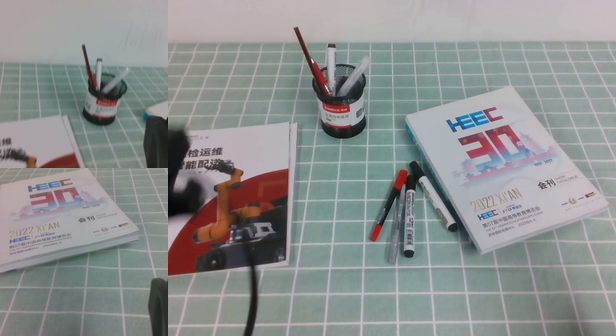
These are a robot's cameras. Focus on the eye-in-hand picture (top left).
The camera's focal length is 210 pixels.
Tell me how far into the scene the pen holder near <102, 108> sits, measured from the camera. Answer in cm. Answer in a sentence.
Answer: Its depth is about 46.6 centimetres.
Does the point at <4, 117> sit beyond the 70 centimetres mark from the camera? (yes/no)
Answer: no
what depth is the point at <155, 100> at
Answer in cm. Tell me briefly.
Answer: Around 61.3 centimetres.
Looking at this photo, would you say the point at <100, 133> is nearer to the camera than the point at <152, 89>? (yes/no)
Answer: yes
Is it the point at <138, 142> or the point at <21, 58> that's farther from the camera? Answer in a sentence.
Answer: The more distant is the point at <21, 58>.
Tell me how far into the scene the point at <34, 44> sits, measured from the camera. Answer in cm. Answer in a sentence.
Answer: The camera is 64.5 centimetres from the point at <34, 44>.
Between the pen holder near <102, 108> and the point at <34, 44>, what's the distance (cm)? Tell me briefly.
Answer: About 31.5 centimetres.
